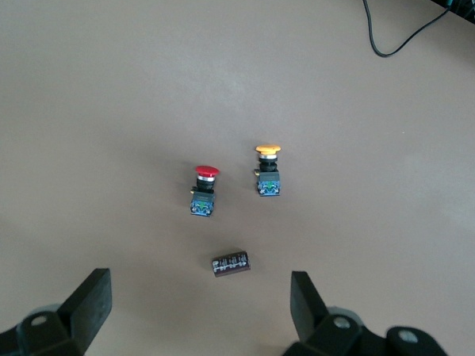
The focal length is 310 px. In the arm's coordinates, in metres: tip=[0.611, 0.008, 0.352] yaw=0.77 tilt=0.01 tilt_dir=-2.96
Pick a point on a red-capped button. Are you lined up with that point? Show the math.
Red-capped button: pixel (207, 171)
Going straight down, the gripper lands at: (216, 178)
Error right in the image ≈ -0.014 m
Error up in the image ≈ 0.016 m
Image right, in the arm's axes = (cos(yaw), sin(yaw)) = (cos(0.77), sin(0.77)) = (0.718, 0.696)
Image up, in the arm's axes = (-sin(yaw), cos(yaw)) = (-0.696, 0.718)
Move = error right * image right + error up * image up = -0.014 * (0.718, 0.696) + 0.016 * (-0.696, 0.718) = (-0.021, 0.002) m
Goal = tip + move = (0.611, 0.008) + (-0.021, 0.002) = (0.590, 0.010) m
Distance to move = sqrt((-0.021)^2 + 0.002^2) = 0.021 m
Lined up (within 0.02 m)? 0.021 >= 0.02, so no
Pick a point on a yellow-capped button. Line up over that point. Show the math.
Yellow-capped button: pixel (265, 149)
Going straight down, the gripper lands at: (216, 178)
Error right in the image ≈ 0.078 m
Error up in the image ≈ 0.050 m
Image right, in the arm's axes = (cos(yaw), sin(yaw)) = (cos(0.77), sin(0.77)) = (0.718, 0.696)
Image up, in the arm's axes = (-sin(yaw), cos(yaw)) = (-0.696, 0.718)
Move = error right * image right + error up * image up = 0.078 * (0.718, 0.696) + 0.050 * (-0.696, 0.718) = (0.021, 0.090) m
Goal = tip + move = (0.611, 0.008) + (0.021, 0.090) = (0.632, 0.098) m
Distance to move = sqrt(0.021^2 + 0.090^2) = 0.092 m
Lined up before moving (within 0.02 m)? 0.092 >= 0.02, so no
